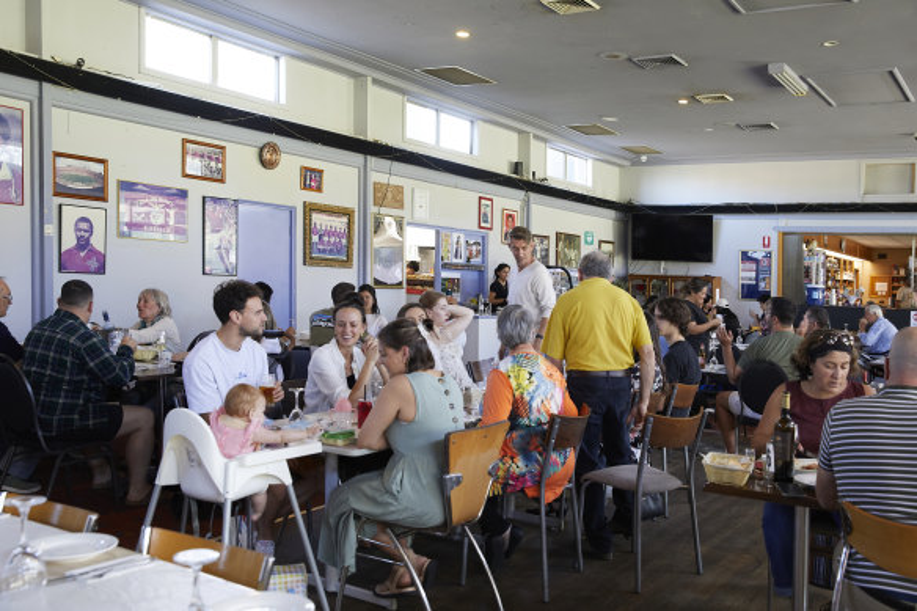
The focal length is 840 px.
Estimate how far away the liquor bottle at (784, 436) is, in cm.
329.5
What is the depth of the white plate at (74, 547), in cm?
219.7
